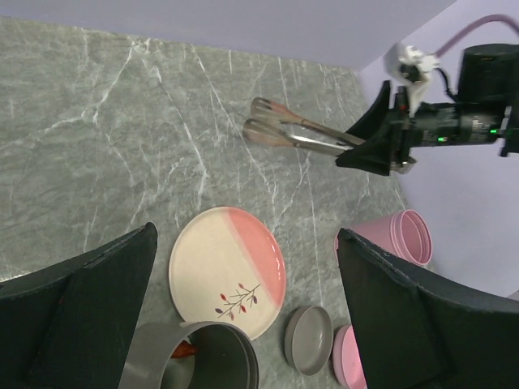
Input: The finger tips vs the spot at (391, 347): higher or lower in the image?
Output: higher
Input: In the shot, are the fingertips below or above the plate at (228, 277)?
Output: above
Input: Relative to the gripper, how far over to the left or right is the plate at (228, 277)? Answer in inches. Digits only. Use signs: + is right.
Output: -1.7
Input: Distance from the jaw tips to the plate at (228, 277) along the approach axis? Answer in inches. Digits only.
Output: 5.3
